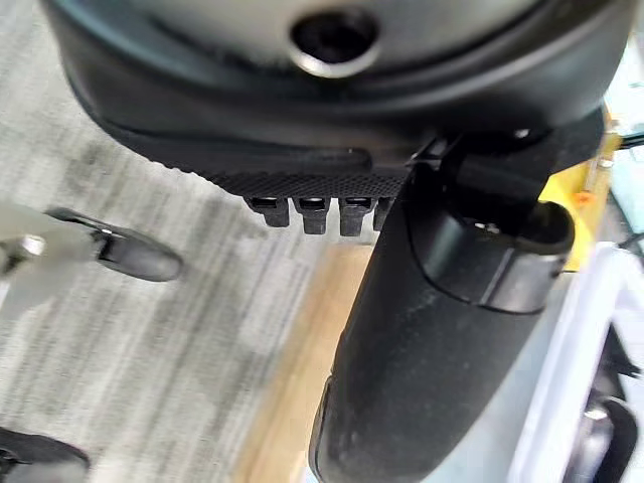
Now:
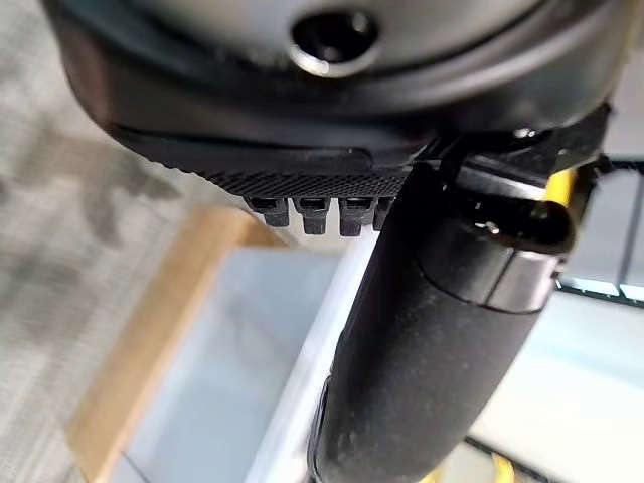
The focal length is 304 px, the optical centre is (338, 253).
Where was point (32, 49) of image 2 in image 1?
hidden
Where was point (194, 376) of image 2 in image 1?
hidden
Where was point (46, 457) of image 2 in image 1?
out of view
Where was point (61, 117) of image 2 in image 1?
[214, 190]
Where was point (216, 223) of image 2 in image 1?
[344, 264]
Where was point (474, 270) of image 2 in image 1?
on the gripper
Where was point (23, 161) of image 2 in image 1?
[189, 233]
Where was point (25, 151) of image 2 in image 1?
[190, 224]
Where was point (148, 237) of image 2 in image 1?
[286, 286]
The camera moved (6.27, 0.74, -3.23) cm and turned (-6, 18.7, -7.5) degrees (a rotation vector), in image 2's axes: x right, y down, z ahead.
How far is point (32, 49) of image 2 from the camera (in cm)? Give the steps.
In image 1: hidden, so can't triangulate
Depth by eye ≈ 41.0 cm
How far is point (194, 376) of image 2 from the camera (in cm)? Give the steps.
In image 1: hidden, so can't triangulate
Depth by eye ≈ 47.6 cm
